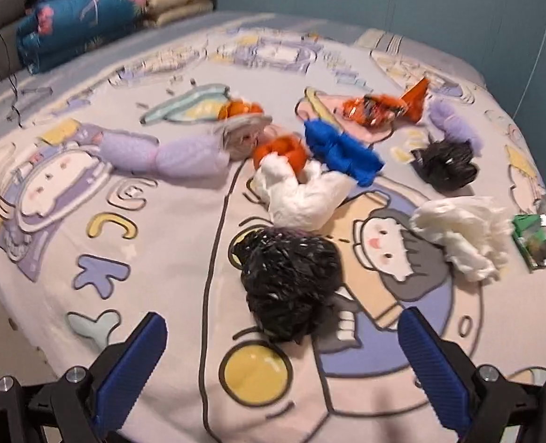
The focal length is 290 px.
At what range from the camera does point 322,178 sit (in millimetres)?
253

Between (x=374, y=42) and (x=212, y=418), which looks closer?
(x=212, y=418)

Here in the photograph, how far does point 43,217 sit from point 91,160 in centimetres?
10.4

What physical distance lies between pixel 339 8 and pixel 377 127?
148.3cm

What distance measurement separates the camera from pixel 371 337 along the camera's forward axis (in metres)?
0.178

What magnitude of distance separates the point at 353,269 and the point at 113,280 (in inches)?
7.67

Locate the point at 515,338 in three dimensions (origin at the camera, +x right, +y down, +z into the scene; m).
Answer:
(0.206, 0.098, 0.166)

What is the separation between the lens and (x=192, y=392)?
0.525 ft

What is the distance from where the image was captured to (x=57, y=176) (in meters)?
0.297

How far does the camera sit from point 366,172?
309 mm

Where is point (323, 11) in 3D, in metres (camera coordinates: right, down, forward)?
(0.288, -1.277, 1.386)

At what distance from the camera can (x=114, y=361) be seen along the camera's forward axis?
3.00 inches

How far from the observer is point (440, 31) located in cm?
112.9

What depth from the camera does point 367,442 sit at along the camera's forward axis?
0.133 meters

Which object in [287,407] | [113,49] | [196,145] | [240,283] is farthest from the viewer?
[113,49]

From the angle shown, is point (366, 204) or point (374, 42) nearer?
point (366, 204)

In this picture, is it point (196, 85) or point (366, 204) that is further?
point (196, 85)

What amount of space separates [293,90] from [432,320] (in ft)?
1.409

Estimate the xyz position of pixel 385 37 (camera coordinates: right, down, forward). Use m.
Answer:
(0.546, -0.923, 1.146)

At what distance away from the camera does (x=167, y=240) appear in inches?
9.31

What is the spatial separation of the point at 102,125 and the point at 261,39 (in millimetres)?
556

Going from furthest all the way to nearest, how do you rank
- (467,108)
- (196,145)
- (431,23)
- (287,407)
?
(431,23)
(467,108)
(196,145)
(287,407)

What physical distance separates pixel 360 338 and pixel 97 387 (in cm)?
16.3
